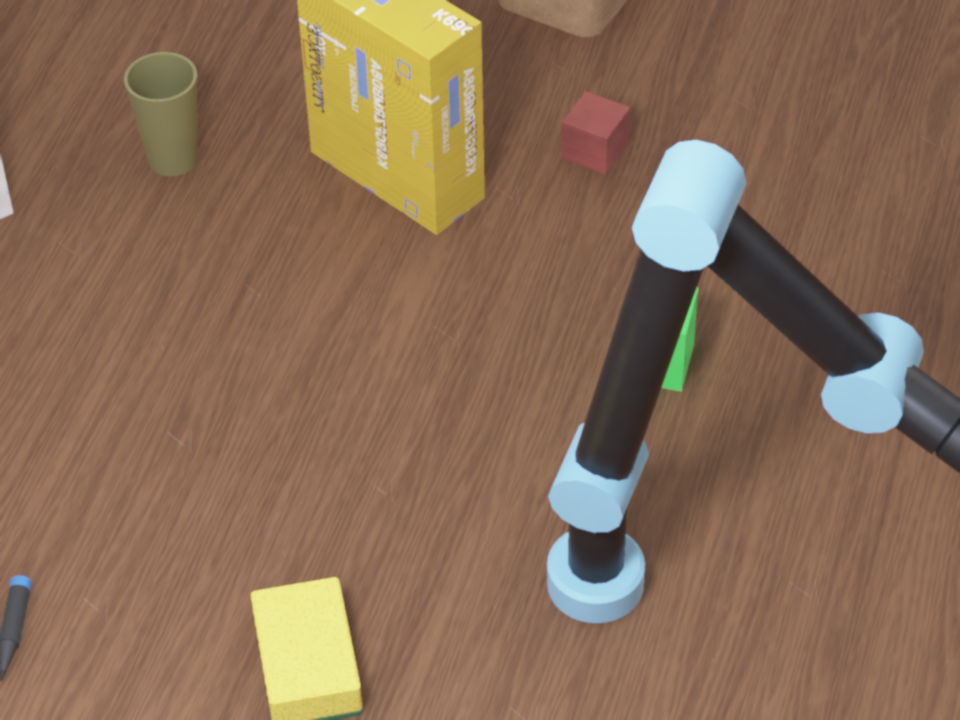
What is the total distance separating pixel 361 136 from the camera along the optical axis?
2327mm

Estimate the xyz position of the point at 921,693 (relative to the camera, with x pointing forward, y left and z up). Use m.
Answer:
(1.996, -0.350, -0.264)

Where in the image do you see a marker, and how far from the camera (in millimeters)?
(13, 620), 2035 millimeters

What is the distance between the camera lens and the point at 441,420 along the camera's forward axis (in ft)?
7.181

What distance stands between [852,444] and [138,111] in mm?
723

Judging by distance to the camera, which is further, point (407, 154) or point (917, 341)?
point (407, 154)

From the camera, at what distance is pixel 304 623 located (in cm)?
200.1

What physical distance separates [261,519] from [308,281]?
275 mm

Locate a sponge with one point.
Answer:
[307, 651]

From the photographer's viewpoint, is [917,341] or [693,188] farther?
[917,341]

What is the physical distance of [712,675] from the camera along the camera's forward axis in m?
2.010

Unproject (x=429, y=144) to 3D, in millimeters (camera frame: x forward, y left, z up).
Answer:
(2252, 45, 193)

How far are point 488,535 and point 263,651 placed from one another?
9.09 inches

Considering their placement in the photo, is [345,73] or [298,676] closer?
[298,676]

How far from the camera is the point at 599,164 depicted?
2.379m

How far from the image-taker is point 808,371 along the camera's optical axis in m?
2.219

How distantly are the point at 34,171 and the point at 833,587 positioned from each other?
87.0cm

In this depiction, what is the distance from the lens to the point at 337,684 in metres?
1.962

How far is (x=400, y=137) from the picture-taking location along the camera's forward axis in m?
2.280
